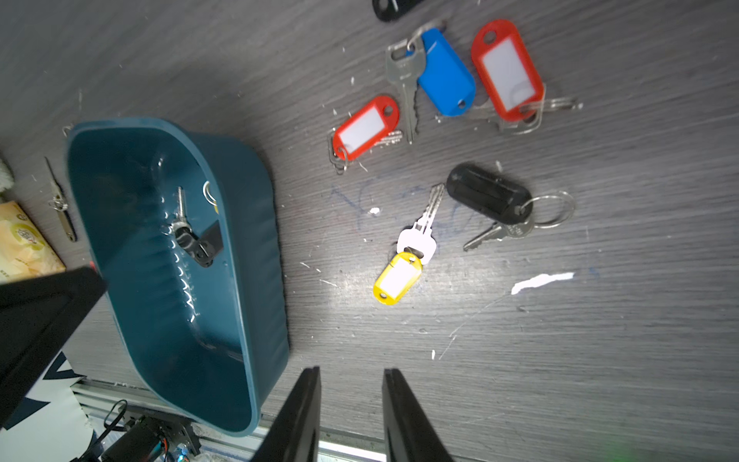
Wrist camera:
> which is deeper the spot at 375,276 or the spot at 460,262
The spot at 375,276, I'd say.
> which is deeper the spot at 329,32 or the spot at 67,116
The spot at 67,116, I'd say.
> which is deeper the spot at 662,152 or the spot at 200,44
The spot at 200,44, I'd say.
> How far is it from the spot at 67,116 over to the spot at 460,262?
About 462mm, straight-line.
> What's the camera's distance to the spot at 448,174?
The spot at 448,174 sits about 163mm away.
> Length of the straight line joining the spot at 329,32 and the spot at 662,152?
Around 190mm, point to point.
